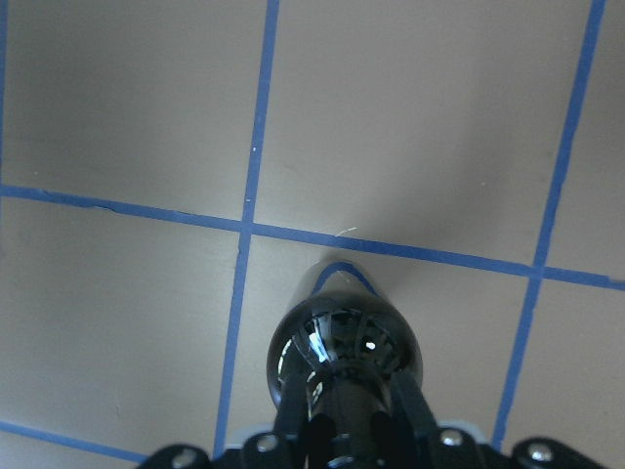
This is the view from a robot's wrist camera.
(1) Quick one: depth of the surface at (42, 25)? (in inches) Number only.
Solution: 15.3
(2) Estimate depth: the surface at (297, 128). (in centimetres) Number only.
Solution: 37.2
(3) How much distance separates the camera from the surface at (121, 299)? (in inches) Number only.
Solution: 16.3
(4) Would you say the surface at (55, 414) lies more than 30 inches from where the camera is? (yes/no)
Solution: no
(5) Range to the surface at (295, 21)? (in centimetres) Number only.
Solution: 36.1
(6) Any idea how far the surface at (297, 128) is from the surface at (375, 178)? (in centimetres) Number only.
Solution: 7.6
